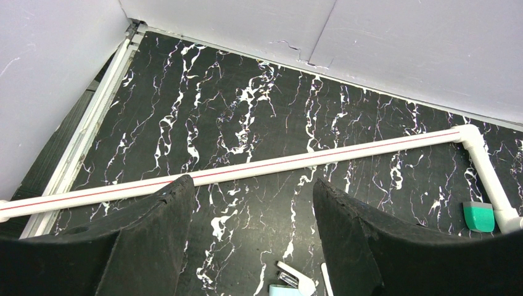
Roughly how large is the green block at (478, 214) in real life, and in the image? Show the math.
Actual span ≈ 5.2 cm
Edge pixels: (478, 202), (478, 231)
Apparent span = 231 - 202 = 29 px
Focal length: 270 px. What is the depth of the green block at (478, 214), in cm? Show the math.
Depth = focal length × actual span / apparent span = 270 × 5.2 / 29 = 48.4 cm
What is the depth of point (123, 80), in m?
0.515
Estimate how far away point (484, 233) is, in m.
0.489
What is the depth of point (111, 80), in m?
0.516
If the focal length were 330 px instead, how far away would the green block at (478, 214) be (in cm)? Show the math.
Depth = focal length × actual span / apparent span = 330 × 5.2 / 29 = 59.2 cm
